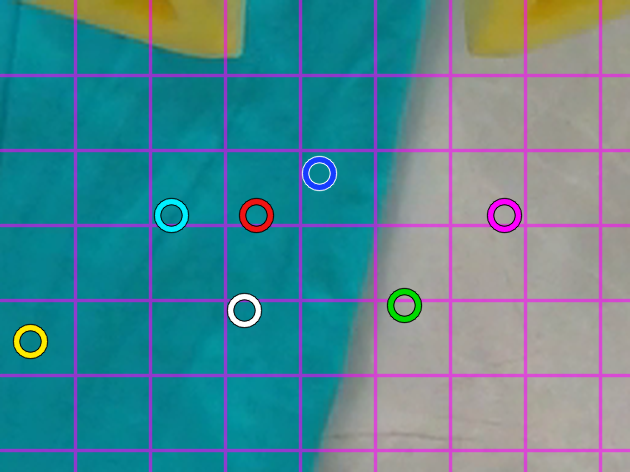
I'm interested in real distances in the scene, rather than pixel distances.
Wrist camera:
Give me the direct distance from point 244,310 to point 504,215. Approximately 5.3 cm.
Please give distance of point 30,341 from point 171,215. Approximately 4.4 cm.
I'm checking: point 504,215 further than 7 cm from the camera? Yes.
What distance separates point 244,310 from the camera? Approximately 18.7 cm.
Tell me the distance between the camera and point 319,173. Approximately 18.0 cm.
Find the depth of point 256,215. Approximately 18.5 cm.
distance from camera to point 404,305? Approximately 17.9 cm.
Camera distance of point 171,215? Approximately 19.1 cm.
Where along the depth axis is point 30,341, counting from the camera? Approximately 20.5 cm.
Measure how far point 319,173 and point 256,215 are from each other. Approximately 1.5 cm.
